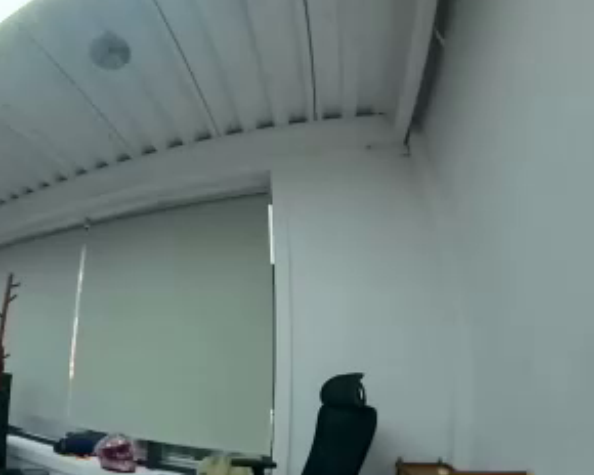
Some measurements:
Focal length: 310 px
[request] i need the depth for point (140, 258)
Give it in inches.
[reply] About 88.5 in
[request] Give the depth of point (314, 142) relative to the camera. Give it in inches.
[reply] About 94.0 in
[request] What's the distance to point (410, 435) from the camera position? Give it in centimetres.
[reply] About 153.0 cm
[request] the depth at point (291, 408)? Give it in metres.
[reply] About 1.632 m
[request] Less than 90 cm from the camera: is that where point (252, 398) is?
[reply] No
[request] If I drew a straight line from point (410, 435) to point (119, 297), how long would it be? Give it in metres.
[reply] About 2.200 m
